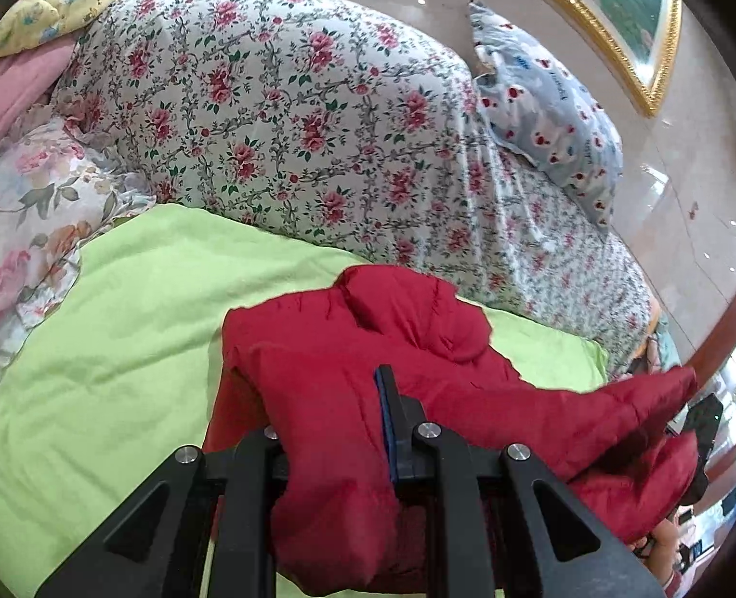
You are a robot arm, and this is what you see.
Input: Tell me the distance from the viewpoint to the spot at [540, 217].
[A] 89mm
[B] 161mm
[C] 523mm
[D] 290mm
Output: C
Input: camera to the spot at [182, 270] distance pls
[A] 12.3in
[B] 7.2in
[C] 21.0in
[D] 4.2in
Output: A
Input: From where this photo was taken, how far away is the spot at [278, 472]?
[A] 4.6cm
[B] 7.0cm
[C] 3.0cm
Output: B
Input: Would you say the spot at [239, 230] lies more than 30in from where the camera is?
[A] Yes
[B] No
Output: B
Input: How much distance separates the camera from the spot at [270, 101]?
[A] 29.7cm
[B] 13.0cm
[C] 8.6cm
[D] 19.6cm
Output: A
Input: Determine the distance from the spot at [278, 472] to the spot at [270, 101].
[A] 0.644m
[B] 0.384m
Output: B
